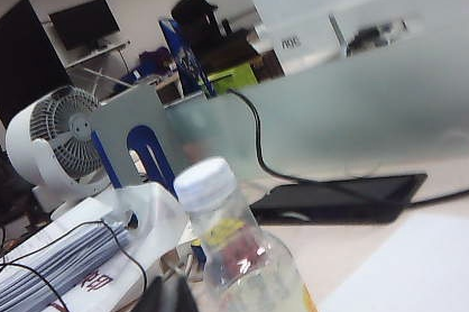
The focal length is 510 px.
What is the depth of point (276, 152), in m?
0.87
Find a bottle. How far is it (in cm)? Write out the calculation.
Location: (255, 276)
Opposite edges: (207, 285), (287, 248)
Span in the image = sqrt((287 - 207)**2 + (285 - 248)**2) = 88 px
True span ~ 5.9 cm
Distance = focal length * true span / span in the image = 510 * 5.9 / 88 = 34.2 cm
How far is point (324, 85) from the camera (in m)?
0.74
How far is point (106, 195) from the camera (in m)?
0.99
